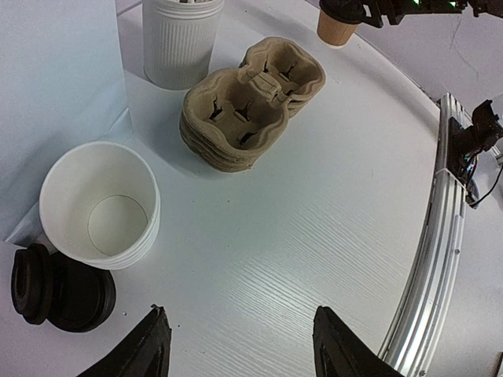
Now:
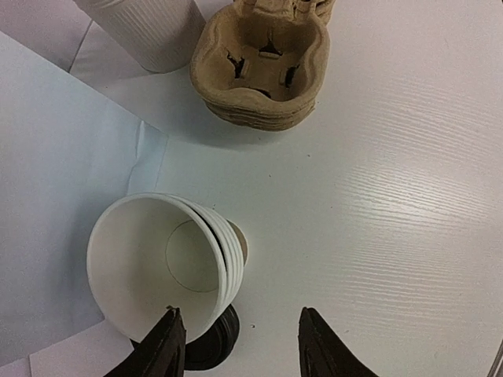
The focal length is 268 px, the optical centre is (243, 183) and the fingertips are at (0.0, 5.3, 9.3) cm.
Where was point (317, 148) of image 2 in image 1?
[237, 199]
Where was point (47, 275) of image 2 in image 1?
[2, 164]
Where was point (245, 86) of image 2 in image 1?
[215, 126]
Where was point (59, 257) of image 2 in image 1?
[18, 158]
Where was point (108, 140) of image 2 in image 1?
[103, 103]
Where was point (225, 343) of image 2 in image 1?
[99, 313]
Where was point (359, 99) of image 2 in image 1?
[285, 179]
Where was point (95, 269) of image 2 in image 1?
[50, 183]
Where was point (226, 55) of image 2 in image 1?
[214, 99]
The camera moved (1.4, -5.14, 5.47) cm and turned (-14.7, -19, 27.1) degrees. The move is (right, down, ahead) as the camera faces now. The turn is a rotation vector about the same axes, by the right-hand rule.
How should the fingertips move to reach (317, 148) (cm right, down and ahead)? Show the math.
Match in image 1: (237, 199)
Lens distortion: small
With the camera's turn undone = (237, 199) rotated by (14.7, 19, -27.1) degrees = (318, 110)
Shift in y = 110 - 148 = -38 px
Pixels from centre = 110 - 183 = -73 px
Depth = (focal length * move down - pixels from centre * move ahead) / shift = (268 * (-5.14) - (-73) * 5.47) / (-38) = (-1377.52 - (-399.31)) / (-38) = -978.21 / (-38) = 25.7 cm
Right of the camera ~ 7.4 cm
Down from the camera ~ -3.5 cm
Offset = (right, down, depth) - fingertips = (7.4, -3.5, 25.7) - (0.0, 5.3, 9.3) = (7.4, -8.8, 16.4) cm
If I closed now, would that point be between the fingertips? no
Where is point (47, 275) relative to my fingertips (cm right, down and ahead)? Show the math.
Match in image 1: (2, 164)
Lens distortion: noticeable, but triangulation still works here
With the camera's turn undone = (2, 164) rotated by (14.7, 19, -27.1) degrees = (126, 180)
Shift in y = 180 - 275 = -95 px
Pixels from centre = 180 - 183 = -3 px
Depth = (focal length * move down - pixels from centre * move ahead) / shift = (268 * (-5.14) - (-3) * 5.47) / (-95) = (-1377.52 - (-16.41)) / (-95) = -1361.11 / (-95) = 14.3 cm
Right of the camera ~ -13.6 cm
Down from the camera ~ 6.3 cm
Offset = (right, down, depth) - fingertips = (-13.6, 6.3, 14.3) - (0.0, 5.3, 9.3) = (-13.6, 1.0, 5.0) cm
If I closed now, would that point be between the fingertips? no
